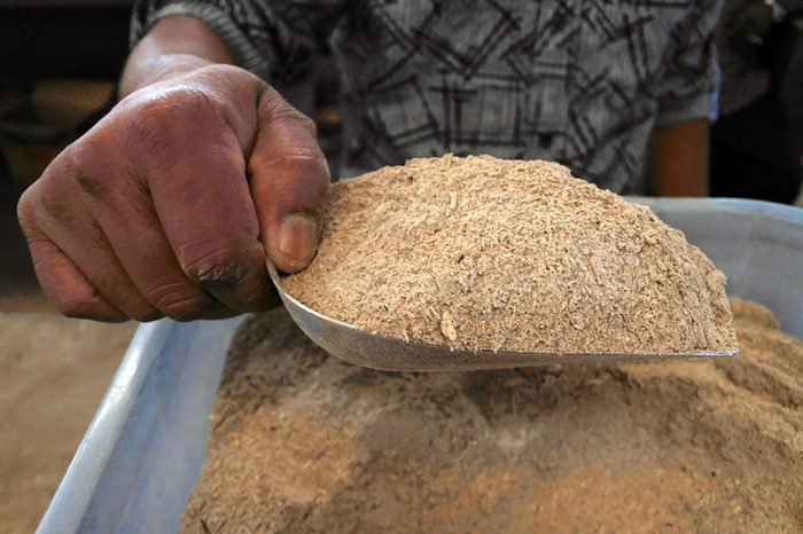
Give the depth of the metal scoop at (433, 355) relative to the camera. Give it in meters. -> 0.378
